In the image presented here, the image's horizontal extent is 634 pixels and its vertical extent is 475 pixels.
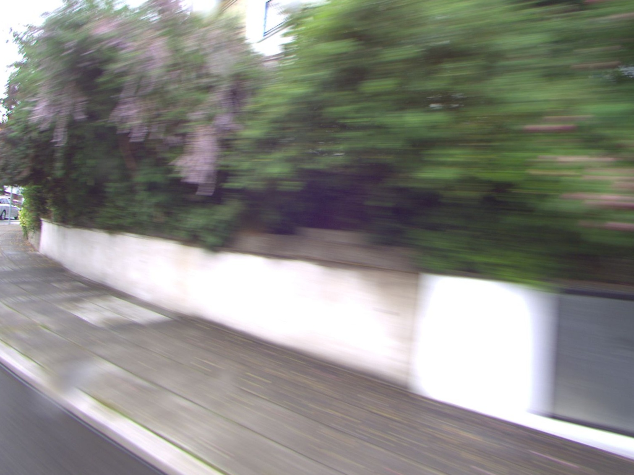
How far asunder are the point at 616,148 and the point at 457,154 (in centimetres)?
119

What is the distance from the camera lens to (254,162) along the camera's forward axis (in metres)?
4.93

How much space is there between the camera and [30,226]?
11.7 meters

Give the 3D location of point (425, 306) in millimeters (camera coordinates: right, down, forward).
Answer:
(1124, 686, 4304)

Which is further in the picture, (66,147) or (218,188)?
(66,147)

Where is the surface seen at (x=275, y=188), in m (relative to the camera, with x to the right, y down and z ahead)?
(-0.52, -0.58, 5.09)

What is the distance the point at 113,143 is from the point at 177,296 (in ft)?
8.59

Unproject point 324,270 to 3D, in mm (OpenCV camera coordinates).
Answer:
(84, 383, 4935)

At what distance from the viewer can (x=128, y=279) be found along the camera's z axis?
24.0 ft

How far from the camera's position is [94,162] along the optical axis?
7067mm

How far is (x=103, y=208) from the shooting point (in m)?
7.80

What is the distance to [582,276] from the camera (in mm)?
3906

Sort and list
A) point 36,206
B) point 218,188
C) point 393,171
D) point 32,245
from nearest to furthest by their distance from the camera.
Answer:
1. point 393,171
2. point 218,188
3. point 36,206
4. point 32,245

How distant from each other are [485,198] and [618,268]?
1.30 meters

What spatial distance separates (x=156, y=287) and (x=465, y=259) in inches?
193

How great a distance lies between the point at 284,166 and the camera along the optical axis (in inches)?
180

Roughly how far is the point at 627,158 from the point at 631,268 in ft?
3.33

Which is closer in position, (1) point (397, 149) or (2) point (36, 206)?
(1) point (397, 149)

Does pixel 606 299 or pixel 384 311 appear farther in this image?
pixel 384 311

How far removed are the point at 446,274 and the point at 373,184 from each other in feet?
3.76

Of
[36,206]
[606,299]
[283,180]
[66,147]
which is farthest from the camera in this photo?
[36,206]

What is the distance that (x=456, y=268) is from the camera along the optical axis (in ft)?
13.9

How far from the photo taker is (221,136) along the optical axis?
602 cm
